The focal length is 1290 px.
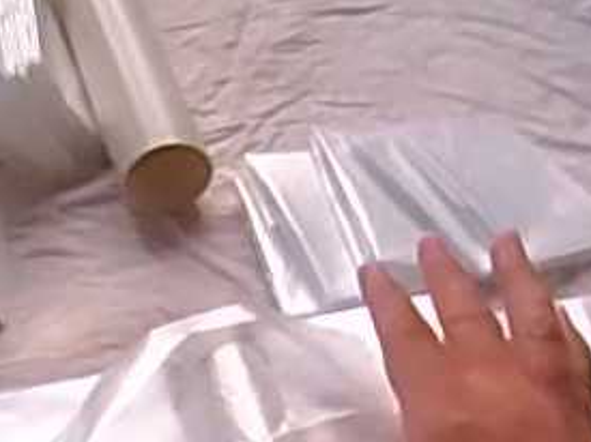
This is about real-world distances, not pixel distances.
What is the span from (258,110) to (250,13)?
0.077m

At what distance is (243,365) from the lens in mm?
444

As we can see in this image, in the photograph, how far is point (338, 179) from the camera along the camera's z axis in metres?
0.543

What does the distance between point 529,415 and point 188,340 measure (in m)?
0.112

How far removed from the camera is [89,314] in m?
0.497

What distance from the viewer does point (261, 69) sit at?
2.043 ft

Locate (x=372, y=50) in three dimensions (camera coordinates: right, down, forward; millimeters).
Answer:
(38, -85, 644)

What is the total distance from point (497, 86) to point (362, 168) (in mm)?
114

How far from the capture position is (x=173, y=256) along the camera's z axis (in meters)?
0.527

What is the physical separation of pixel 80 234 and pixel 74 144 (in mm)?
43

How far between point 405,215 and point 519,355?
118 mm

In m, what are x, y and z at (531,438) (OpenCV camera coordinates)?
(0.069, 0.064, 0.400)

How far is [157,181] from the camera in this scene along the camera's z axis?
1.736 ft

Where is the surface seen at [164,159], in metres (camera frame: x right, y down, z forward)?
(-0.054, -0.025, 0.527)

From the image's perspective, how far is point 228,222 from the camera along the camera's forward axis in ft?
1.780

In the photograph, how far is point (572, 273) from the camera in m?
0.540

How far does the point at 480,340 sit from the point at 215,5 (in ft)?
0.946

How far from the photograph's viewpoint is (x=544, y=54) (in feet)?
2.135
